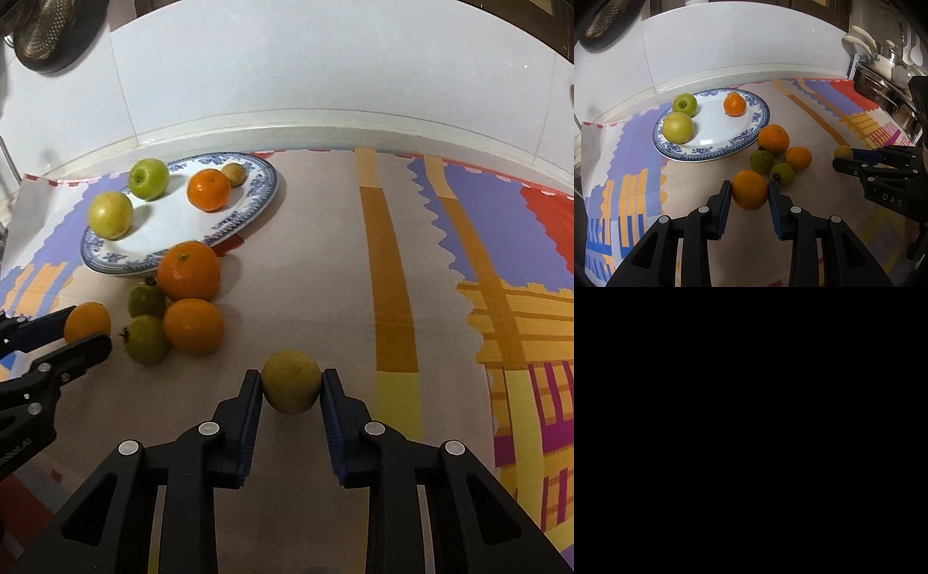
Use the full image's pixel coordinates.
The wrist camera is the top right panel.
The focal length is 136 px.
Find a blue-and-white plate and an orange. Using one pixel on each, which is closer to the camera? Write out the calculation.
Blue-and-white plate: at (760, 104), depth ≈ 25.2 cm
Orange: at (735, 104), depth ≈ 21.9 cm
Comparison: 21.9 < 25.2
Closer: orange
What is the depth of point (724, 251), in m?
0.103
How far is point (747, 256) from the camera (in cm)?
10.1
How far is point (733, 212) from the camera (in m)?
0.132
